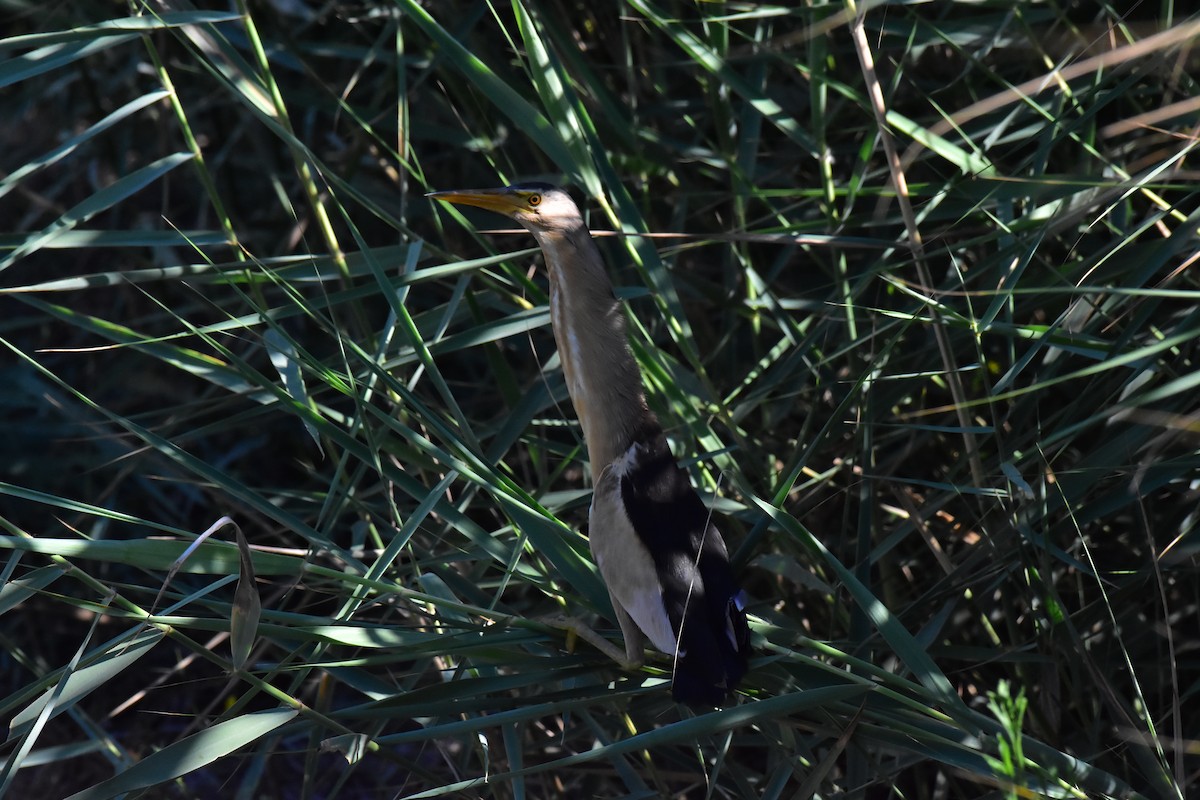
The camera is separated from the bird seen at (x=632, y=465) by 43.3 inches.
